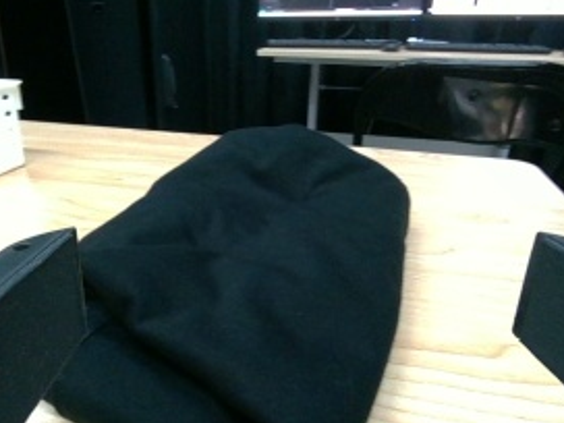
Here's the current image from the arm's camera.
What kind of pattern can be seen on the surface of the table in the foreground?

The tabletop has a pale wood-grain pattern.

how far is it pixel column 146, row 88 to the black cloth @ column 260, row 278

Estimated: 62.8 in.

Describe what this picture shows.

A piece of black fabric lies on a light wooden table between two dark gripper fingers, with a desk, screens and a black chair in the background.

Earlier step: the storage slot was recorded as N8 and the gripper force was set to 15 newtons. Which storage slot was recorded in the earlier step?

Slot N8

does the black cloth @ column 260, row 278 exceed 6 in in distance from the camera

Yes.

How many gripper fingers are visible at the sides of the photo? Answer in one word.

Two

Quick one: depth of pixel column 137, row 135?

Maybe 22.4 in.

